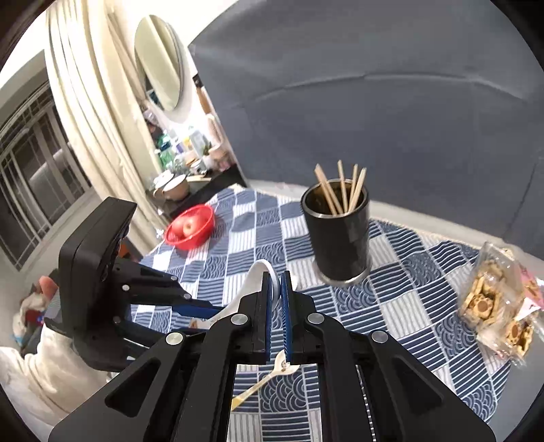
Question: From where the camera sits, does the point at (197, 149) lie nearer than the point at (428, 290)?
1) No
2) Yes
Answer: 1)

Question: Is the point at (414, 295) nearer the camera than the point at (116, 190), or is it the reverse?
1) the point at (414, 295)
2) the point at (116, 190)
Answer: 1)

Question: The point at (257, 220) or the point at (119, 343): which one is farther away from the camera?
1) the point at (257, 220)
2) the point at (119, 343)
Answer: 1)

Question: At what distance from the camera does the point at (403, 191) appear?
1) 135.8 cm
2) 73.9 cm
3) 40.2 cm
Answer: 3)

